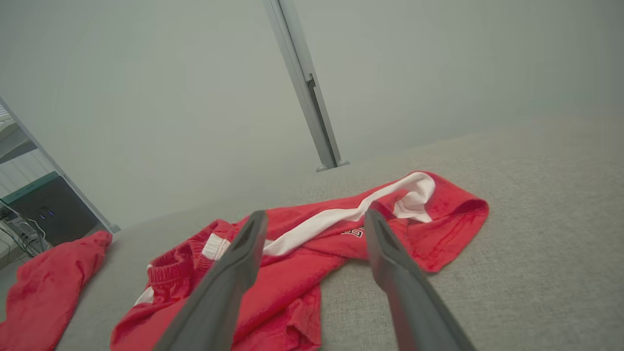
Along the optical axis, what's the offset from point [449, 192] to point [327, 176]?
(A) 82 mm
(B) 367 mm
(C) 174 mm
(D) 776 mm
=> (C)
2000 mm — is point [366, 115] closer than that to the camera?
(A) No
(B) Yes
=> (B)
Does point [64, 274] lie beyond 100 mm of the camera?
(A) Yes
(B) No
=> (A)
